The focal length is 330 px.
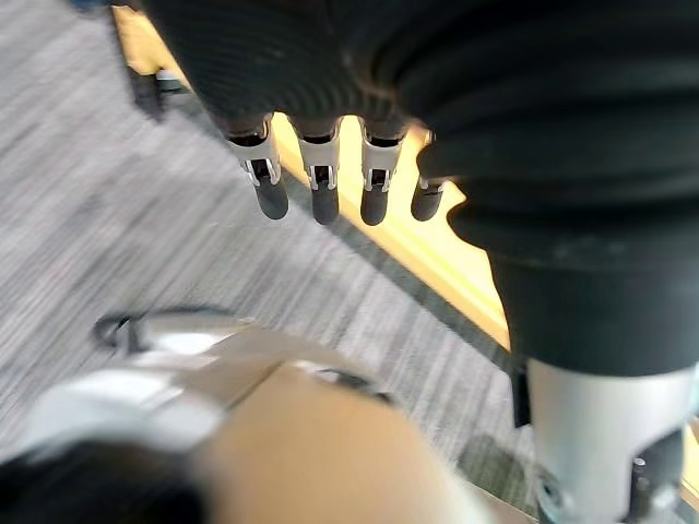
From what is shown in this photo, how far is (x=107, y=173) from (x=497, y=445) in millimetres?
895

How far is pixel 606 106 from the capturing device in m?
0.04

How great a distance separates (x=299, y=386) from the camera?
0.18 m

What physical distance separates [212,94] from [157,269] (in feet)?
1.65

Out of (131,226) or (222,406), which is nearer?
(222,406)

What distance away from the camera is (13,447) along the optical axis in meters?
0.41

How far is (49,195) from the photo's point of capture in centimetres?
46.4

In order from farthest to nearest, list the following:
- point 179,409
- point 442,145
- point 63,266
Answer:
point 63,266, point 179,409, point 442,145

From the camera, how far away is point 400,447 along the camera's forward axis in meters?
0.17

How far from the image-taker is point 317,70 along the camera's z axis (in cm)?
7.0

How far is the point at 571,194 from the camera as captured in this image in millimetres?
49

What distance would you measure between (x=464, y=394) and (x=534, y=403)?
71.0 cm

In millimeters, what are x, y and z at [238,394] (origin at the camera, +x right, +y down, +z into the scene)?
(-63, 63, 174)

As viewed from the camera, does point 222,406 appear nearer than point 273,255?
Yes

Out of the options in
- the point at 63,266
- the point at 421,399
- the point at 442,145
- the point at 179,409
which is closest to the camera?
the point at 442,145

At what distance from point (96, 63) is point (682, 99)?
28.15 inches

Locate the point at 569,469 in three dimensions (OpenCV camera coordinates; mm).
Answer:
(42, 39, 66)

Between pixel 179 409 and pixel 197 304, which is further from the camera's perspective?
pixel 197 304

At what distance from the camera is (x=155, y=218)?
0.51 metres

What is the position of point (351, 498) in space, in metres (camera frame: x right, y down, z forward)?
(-0.003, 0.092, 0.136)

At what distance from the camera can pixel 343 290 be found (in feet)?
2.07

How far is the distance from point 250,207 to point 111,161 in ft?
0.68

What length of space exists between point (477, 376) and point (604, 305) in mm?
752
